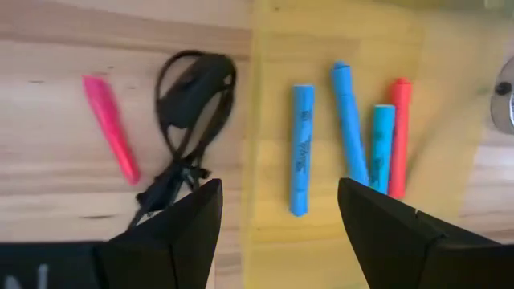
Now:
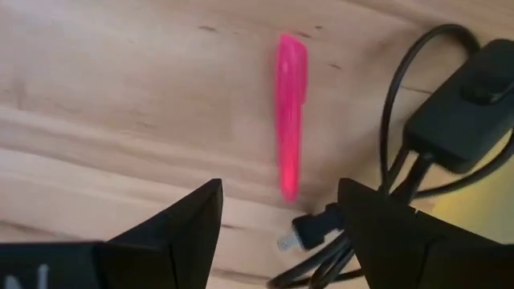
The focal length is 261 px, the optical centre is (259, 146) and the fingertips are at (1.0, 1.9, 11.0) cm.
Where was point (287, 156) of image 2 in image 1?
[119, 152]
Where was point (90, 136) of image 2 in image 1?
out of view
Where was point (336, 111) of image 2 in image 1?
[144, 115]
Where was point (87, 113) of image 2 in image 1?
out of view
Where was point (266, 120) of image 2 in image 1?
[97, 132]
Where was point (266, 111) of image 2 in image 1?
[95, 126]
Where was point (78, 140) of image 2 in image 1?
out of view
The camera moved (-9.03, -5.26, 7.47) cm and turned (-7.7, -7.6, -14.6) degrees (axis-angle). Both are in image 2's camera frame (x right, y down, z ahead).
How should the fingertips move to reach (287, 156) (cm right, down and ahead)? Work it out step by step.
Same point in image 1: (119, 152)
Lens distortion: small
Corrected for the turn = (119, 152) rotated by (7.7, 7.6, 14.6) degrees = (166, 88)
Disparity in x = 166 − 287 = -121 px
Pixels from centre = 166 − 259 = -93 px
Depth = (focal length × move right − pixels from centre × move ahead) ÷ disparity = (261 × (-9.03) − (-93) × 7.47) ÷ (-121) = (-2356.83 − (-694.71)) ÷ (-121) = -1662.12 ÷ (-121) = 13.7 cm
Right of the camera = (x − centre x) × depth ÷ focal length = (287 − 259) × 13.7 ÷ 261 = 1.5 cm
Down from the camera = (y − centre y) × depth ÷ focal length = (156 − 146) × 13.7 ÷ 261 = 0.5 cm
From the fingertips = (right, down, depth) − fingertips = (1.5, 0.5, 13.7) − (1.0, 1.9, 11.0) = (0.5, -1.4, 2.7) cm
Between the fingers? no
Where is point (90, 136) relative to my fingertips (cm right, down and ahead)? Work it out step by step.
Same point in image 1: out of view, so can't triangulate
Depth by eye ≈ 13.2 cm
Right of the camera = (x − centre x) × depth ÷ focal length = (90 − 259) × 13.2 ÷ 261 = -8.5 cm
Down from the camera = (y − centre y) × depth ÷ focal length = (136 − 146) × 13.2 ÷ 261 = -0.5 cm
From the fingertips = (right, down, depth) − fingertips = (-8.5, -0.5, 13.2) − (1.0, 1.9, 11.0) = (-9.5, -2.4, 2.2) cm
Between the fingers? no
